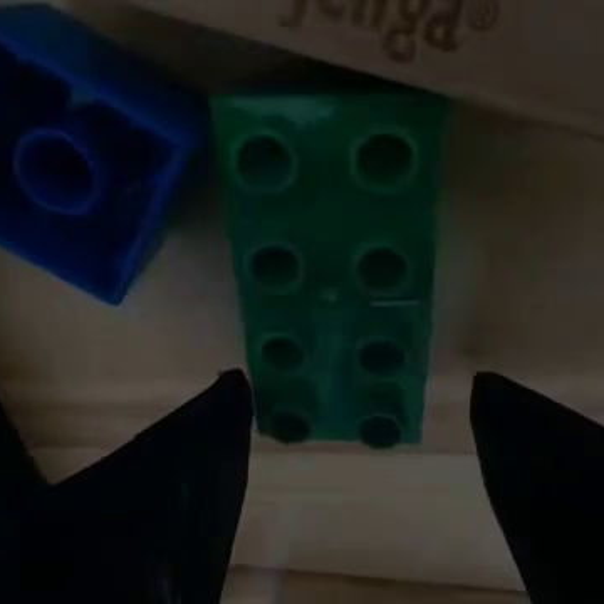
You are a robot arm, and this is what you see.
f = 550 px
Query: In the camera view, which way is the green brick @ column 328, row 156 from the small blue brick @ column 71, row 141: left or right?
Result: right
Query: Is the green brick @ column 328, row 156 too big across to fit between gripper fingers set to 21 mm?
Result: yep
